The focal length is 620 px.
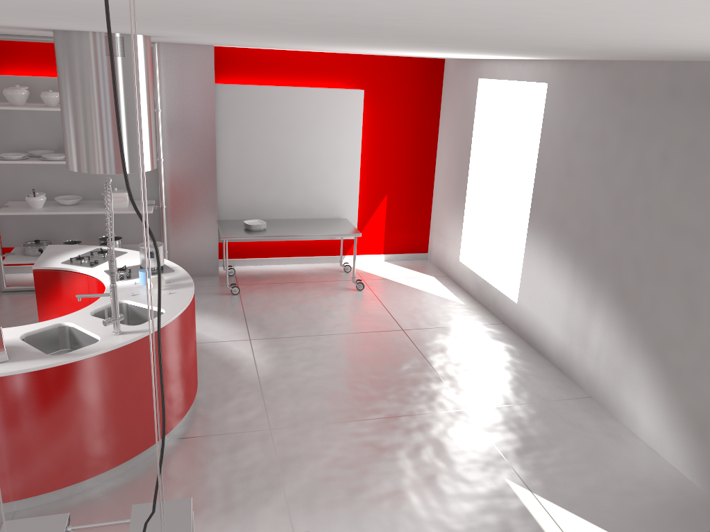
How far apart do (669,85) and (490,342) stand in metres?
2.78

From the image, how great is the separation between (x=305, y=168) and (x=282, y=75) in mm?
1103

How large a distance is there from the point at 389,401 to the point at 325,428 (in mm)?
630

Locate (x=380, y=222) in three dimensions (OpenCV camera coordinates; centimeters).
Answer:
(34, -56, 806)

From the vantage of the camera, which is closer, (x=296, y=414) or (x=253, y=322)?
(x=296, y=414)

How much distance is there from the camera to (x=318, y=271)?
25.2ft

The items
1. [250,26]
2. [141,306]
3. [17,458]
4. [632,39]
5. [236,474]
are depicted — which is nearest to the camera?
[632,39]

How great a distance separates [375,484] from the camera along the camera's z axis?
3830 millimetres

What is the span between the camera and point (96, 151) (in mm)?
4312

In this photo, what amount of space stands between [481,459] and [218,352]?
2.51 meters

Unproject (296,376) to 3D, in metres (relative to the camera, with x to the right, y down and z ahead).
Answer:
(-0.48, 0.91, 5.10)

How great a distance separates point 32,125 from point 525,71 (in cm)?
502

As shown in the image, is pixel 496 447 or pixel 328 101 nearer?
pixel 496 447

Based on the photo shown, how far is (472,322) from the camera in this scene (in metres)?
6.36

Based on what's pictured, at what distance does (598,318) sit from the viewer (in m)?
4.88

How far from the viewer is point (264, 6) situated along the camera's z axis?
153cm

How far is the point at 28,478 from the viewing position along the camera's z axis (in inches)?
134

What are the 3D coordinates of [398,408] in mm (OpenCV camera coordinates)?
(333, 1089, 4688)

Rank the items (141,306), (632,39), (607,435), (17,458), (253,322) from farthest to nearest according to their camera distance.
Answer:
(253,322)
(607,435)
(141,306)
(17,458)
(632,39)

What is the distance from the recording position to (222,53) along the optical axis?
6.93m

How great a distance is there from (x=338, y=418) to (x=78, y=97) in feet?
9.52

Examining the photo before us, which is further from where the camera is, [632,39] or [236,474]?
[236,474]

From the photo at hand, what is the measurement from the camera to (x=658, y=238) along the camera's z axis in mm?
4226
